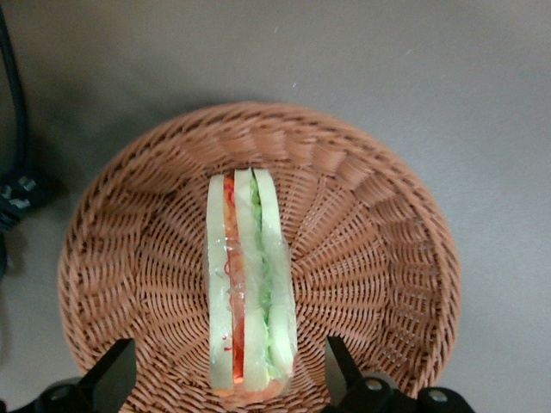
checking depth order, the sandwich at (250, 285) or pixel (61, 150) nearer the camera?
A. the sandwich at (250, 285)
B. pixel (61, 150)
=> A
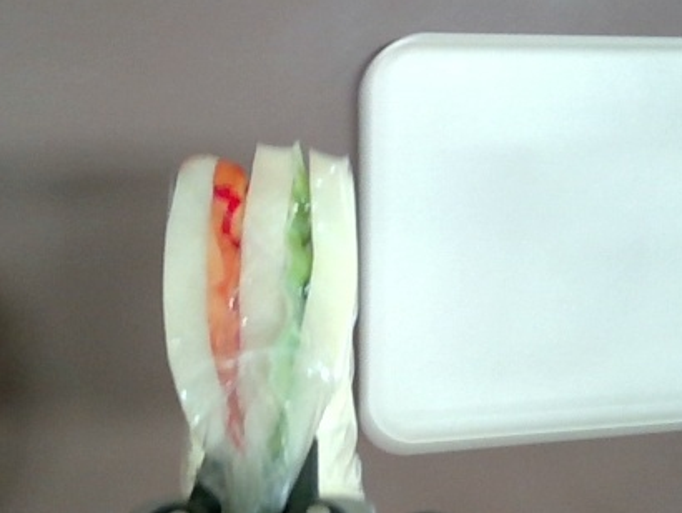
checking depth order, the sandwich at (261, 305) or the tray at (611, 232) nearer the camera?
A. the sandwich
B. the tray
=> A
